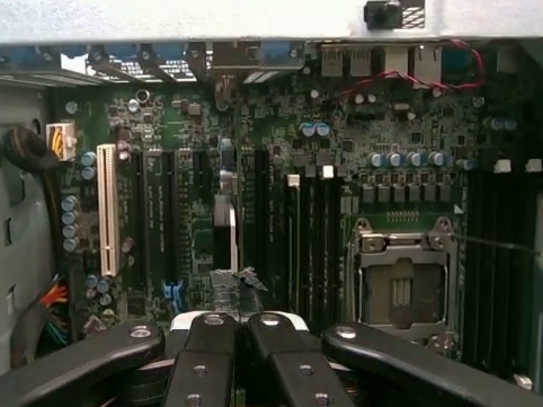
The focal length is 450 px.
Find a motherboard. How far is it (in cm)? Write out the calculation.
Location: (320, 175)
Edge pixels: (62, 194), (469, 201)
Size in pixels = sqrt((469 - 62)^2 + (201 - 194)^2) = 407 px
Real size ≈ 27.7 cm
Depth = focal length * real size / size in pixels = 450 * 27.7 / 407 = 30.6 cm
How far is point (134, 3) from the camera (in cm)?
14.2
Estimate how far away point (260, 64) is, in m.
0.184
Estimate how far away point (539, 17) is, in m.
0.143
